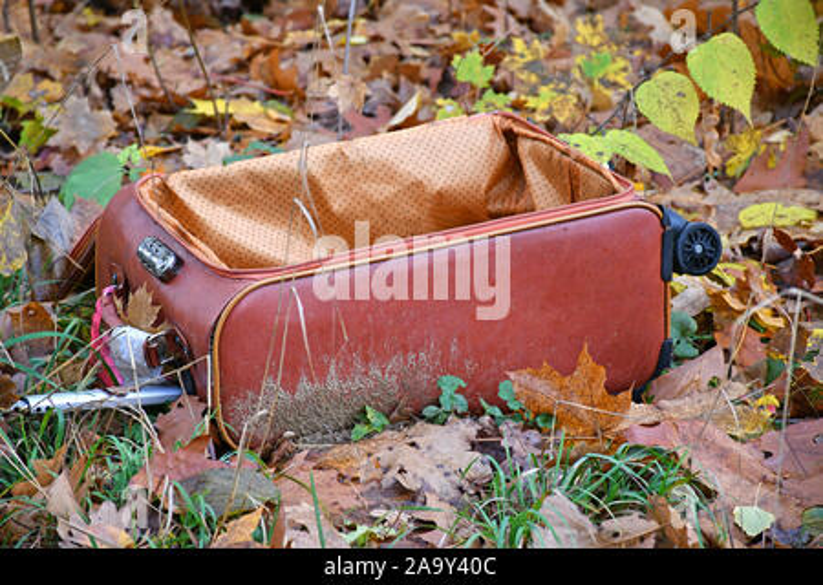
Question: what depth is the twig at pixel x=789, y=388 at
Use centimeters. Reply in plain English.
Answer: The depth is 124 centimetres.

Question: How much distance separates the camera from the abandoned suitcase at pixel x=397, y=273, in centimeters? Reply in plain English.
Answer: About 127 centimetres from the camera.

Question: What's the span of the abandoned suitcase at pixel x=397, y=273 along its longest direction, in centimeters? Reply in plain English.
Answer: around 61 centimetres

